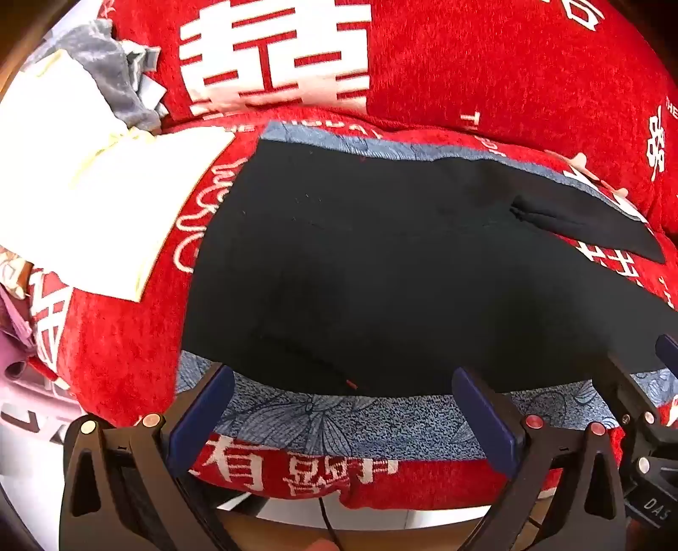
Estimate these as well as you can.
Operator: How far away does the spot at pixel (417, 141) sit from the point where this was shot? A rough figure will do.
Robot: approx. 36 cm
Operator: Guess how far the spot at pixel (143, 402) is from the lens. A rough figure will do.
Robot: approx. 15 cm
Operator: how far the spot at pixel (146, 127) from the spot at pixel (513, 183)
A rough figure will do.
Robot: approx. 59 cm
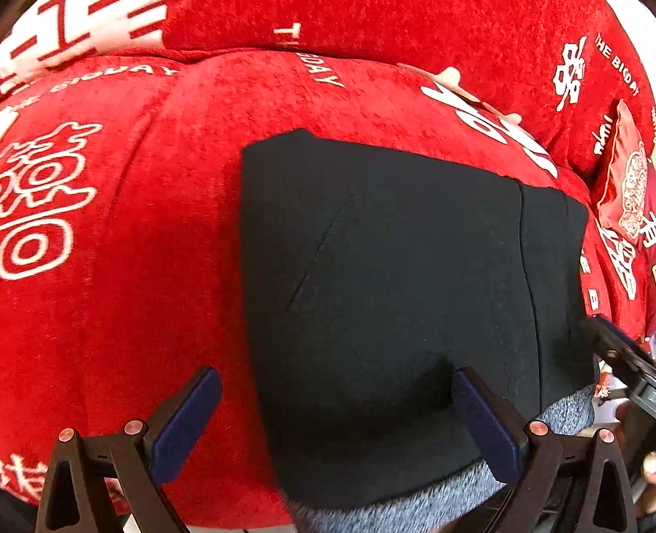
Operator: How far away does the spot at pixel (508, 135) sit from the point where this was shot? A rough figure will do.
Robot: approx. 41 cm
Operator: Guess how far the black pants at (387, 269) is from the lens. A rough figure will do.
Robot: approx. 12 cm
Operator: how far the black pants at (387, 269) from the spot at pixel (263, 236)
A rough figure will do.
Robot: approx. 6 cm
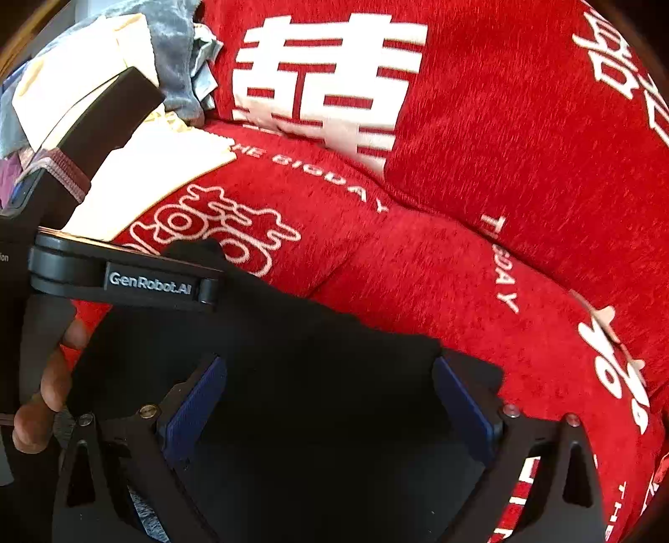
Operator: How far away does the red cushion at (501, 125) sit from the point where this was shot? A rough figure will do.
Robot: approx. 22 cm
Operator: Guess how far the spot at pixel (534, 277) is from the lens. A rough figure will do.
Robot: approx. 28 cm
Operator: how far the spot at pixel (176, 91) from the red cushion at (501, 125)
A rough figure will do.
Robot: approx. 58 cm
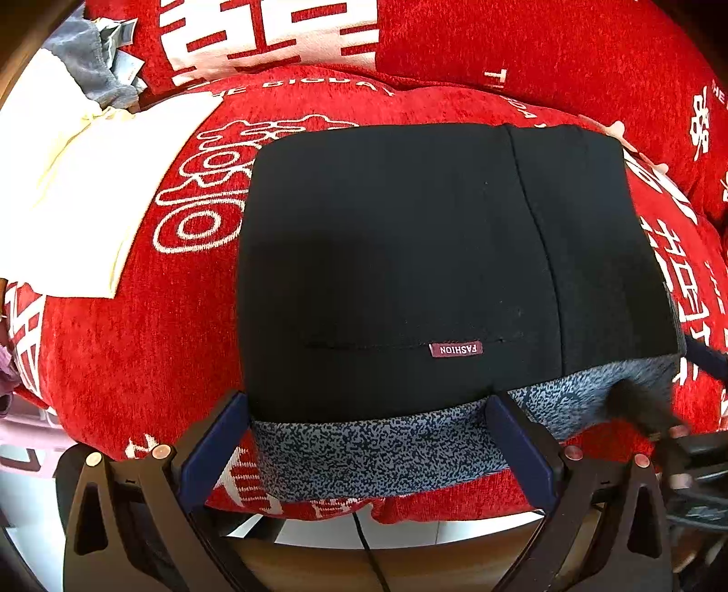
Operator: How far away does the small maroon label at (455, 349) sit from the point where this was shot? A rough figure will do.
Robot: approx. 10 cm
Operator: Guess how far the spot at pixel (233, 385) is from the lens. A rough figure will do.
Robot: approx. 14 cm
Operator: how far the black pants at (409, 264) from the red cushion at (136, 337)
A rough figure will do.
Robot: approx. 18 cm
